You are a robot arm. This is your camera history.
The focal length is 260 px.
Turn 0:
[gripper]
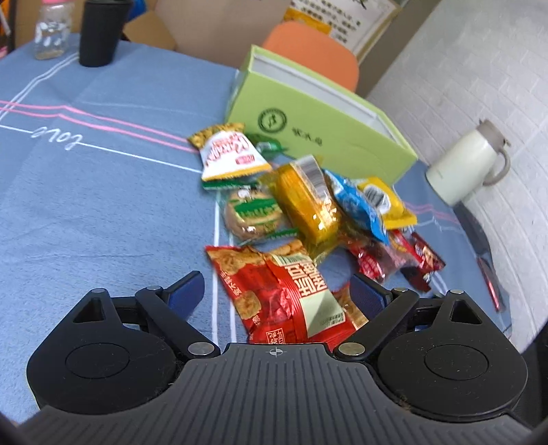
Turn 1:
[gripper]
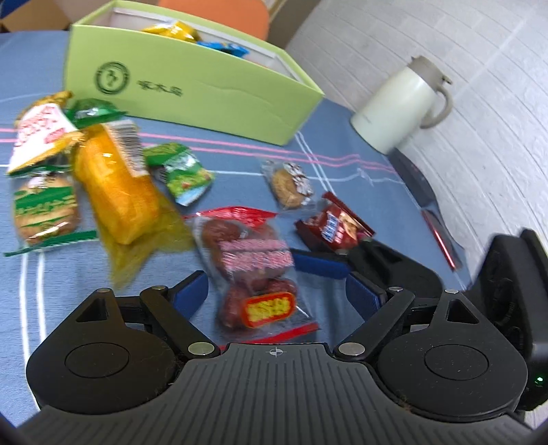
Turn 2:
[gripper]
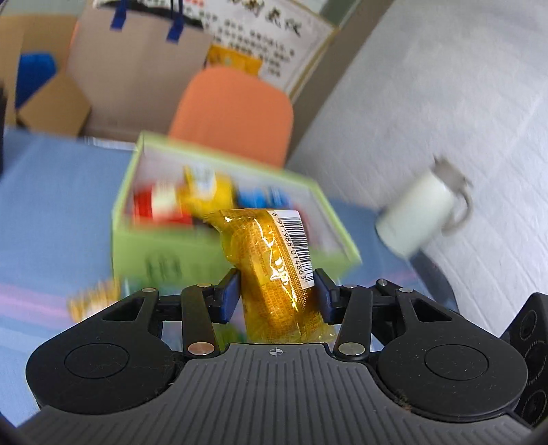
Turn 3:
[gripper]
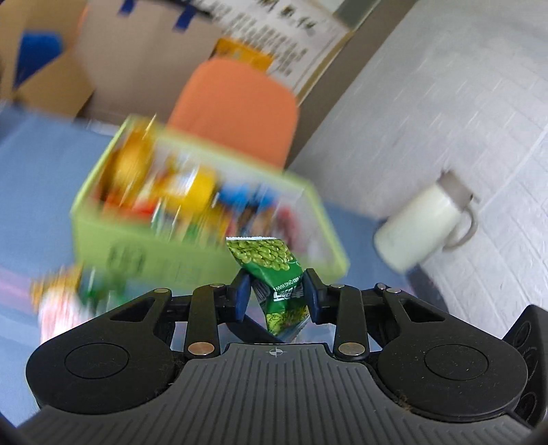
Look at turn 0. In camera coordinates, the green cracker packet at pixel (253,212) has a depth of 213 mm.
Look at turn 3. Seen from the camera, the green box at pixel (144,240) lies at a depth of 183 mm.
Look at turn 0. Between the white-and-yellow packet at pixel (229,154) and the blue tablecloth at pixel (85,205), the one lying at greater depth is the white-and-yellow packet.
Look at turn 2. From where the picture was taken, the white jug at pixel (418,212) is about 543 mm away.
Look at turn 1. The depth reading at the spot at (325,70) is 841 mm.
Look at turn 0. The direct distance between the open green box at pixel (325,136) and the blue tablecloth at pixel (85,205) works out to 283 mm.
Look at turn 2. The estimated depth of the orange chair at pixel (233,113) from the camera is 670 mm.
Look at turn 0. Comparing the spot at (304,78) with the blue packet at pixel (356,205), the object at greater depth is the spot at (304,78).
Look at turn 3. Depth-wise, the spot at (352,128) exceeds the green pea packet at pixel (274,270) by 817 mm.
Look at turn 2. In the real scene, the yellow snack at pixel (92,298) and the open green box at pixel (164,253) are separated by 81 mm, point to point.
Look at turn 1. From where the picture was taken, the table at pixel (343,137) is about 494 mm away.
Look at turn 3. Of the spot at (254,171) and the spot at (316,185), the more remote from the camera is the spot at (316,185).
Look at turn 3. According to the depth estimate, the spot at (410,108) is 727 mm from the camera.
